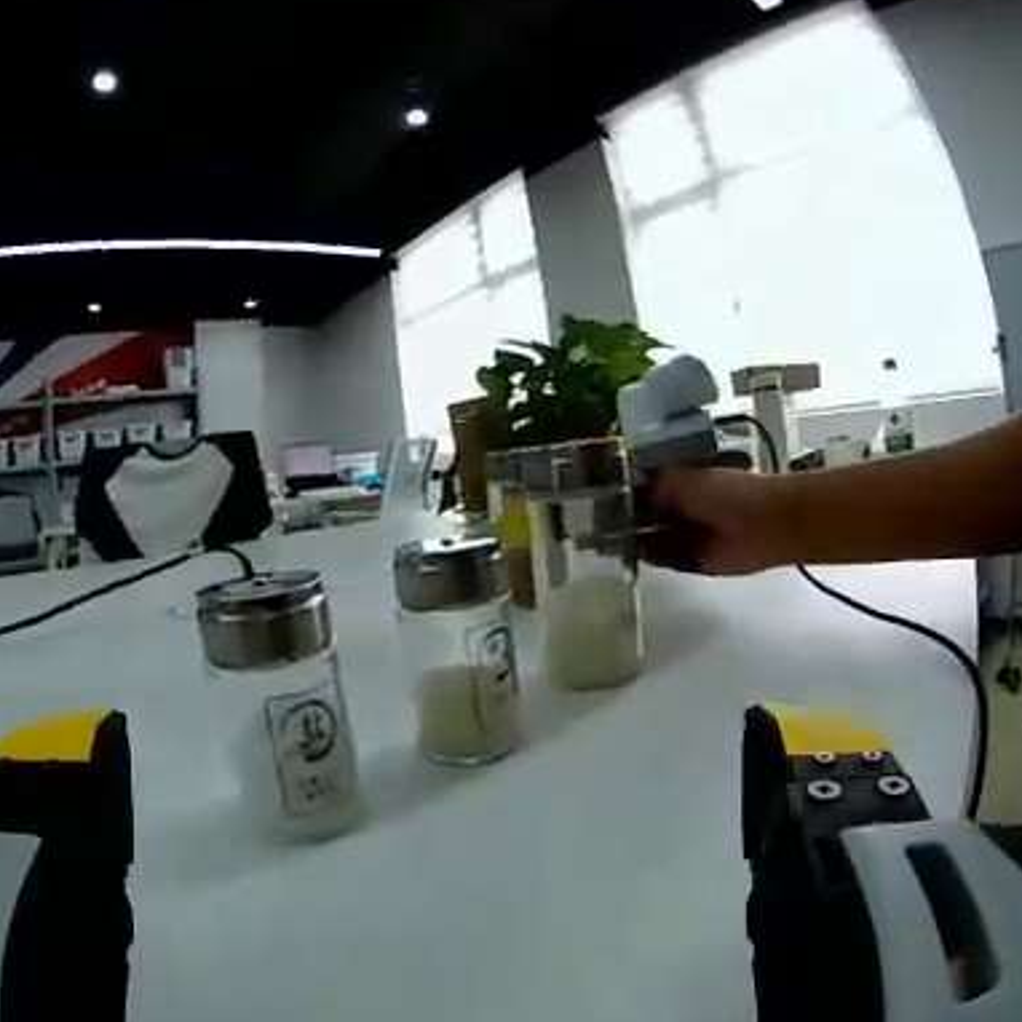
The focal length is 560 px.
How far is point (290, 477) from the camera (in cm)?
336.9
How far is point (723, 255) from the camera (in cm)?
225.4
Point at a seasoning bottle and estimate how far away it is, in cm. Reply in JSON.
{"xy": [450, 581], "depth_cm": 20.8}
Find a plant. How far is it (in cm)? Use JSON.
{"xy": [557, 391], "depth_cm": 102.2}
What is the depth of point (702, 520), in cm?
33.4
